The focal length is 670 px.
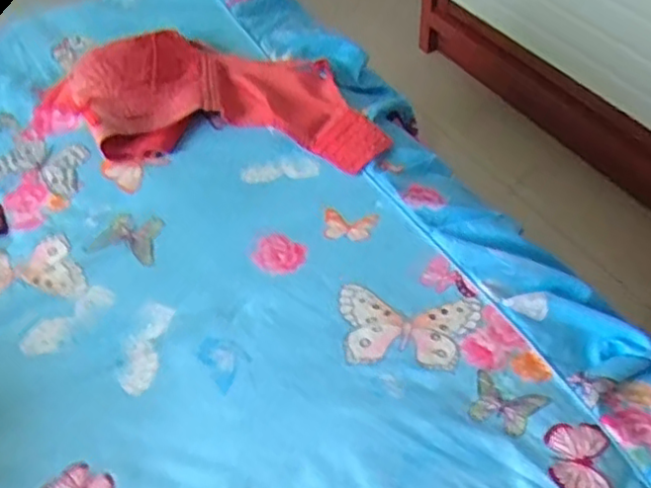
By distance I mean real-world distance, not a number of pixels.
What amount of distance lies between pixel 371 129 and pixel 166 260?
27.0 cm

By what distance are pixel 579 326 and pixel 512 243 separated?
0.328ft

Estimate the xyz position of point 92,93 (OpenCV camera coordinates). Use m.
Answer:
(-0.269, -0.174, 0.776)

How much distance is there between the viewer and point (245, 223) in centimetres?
68.3

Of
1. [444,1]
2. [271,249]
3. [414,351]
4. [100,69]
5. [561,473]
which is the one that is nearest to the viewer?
[561,473]

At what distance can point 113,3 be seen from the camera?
3.091 feet

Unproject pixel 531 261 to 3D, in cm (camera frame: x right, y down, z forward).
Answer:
(19.3, 1.6, 62.7)

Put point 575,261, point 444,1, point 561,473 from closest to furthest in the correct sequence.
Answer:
point 561,473 → point 575,261 → point 444,1

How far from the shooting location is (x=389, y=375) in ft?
1.84

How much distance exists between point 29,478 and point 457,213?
0.45m

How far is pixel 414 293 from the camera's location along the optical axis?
0.63 metres

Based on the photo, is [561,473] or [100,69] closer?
[561,473]

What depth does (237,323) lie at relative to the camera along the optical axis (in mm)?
609

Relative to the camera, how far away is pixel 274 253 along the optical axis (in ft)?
2.17

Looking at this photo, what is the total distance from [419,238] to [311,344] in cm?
15.8

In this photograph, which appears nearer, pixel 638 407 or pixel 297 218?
pixel 638 407

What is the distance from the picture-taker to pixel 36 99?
0.85 metres

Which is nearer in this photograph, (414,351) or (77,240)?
(414,351)

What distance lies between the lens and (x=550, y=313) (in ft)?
1.94

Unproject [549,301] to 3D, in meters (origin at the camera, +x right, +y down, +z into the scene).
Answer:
(0.200, 0.052, 0.600)

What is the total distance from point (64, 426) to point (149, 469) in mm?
92

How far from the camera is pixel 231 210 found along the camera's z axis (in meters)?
0.69

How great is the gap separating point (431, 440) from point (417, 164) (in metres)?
0.32
